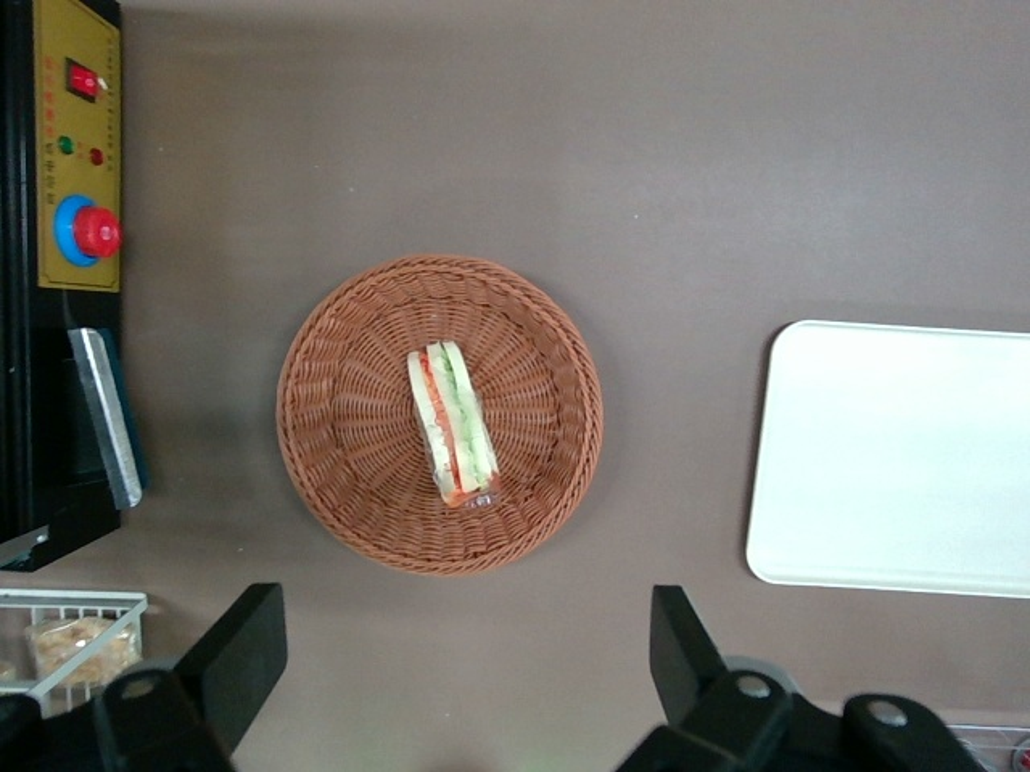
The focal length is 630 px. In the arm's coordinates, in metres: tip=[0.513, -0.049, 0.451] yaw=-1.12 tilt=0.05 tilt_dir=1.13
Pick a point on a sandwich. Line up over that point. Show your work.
Sandwich: pixel (462, 457)
Spot straight below the gripper: (518, 391)
Error right in the image ~ -0.044 m
Error up in the image ~ -0.042 m
Image right, in the arm's axes = (cos(yaw), sin(yaw)) = (cos(-1.12), sin(-1.12)) = (0.436, -0.900)
Image up, in the arm's axes = (-sin(yaw), cos(yaw)) = (0.900, 0.436)
Move = error right * image right + error up * image up = -0.044 * (0.436, -0.900) + (-0.042) * (0.900, 0.436) = (-0.057, 0.021) m
Target = tip + move = (0.513, -0.049) + (-0.057, 0.021) = (0.456, -0.028) m
Distance to move = sqrt((-0.057)**2 + 0.021**2) = 0.061 m
Already lined up (within 0.02 m)? 0.061 >= 0.02, so no
